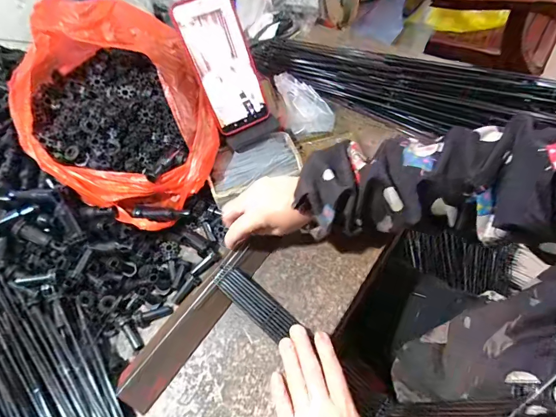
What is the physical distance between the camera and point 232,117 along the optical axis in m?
0.47

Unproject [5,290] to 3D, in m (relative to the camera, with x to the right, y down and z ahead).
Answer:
(-0.296, 0.090, 0.381)

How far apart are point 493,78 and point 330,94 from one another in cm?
25.7

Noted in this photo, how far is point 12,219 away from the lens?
41.8cm

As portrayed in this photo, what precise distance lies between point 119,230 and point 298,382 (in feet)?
0.90

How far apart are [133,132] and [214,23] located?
169 millimetres

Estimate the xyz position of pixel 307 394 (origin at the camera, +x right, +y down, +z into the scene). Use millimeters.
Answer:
(28, 179, 331)

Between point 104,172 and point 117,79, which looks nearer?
point 104,172

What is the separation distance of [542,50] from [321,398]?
1.56m

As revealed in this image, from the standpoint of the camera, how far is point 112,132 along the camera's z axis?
0.44m

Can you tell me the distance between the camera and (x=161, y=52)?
0.44 metres

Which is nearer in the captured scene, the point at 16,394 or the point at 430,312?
the point at 16,394

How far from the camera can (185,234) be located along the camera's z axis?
44.7 cm

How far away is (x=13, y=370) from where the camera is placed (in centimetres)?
33.3

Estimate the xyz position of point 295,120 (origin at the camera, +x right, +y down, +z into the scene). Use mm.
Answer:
(26, -135, 526)

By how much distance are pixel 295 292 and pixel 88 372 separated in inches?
8.94

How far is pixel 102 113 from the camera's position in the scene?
1.432 feet

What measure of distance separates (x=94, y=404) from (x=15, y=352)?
95mm

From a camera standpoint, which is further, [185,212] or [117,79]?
[117,79]

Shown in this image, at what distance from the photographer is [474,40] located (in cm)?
135.8

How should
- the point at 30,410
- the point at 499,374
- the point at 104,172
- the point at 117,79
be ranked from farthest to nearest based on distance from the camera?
the point at 117,79 → the point at 104,172 → the point at 30,410 → the point at 499,374

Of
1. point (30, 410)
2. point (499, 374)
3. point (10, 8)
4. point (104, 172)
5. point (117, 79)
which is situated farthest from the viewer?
point (10, 8)

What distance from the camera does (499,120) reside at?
499 mm
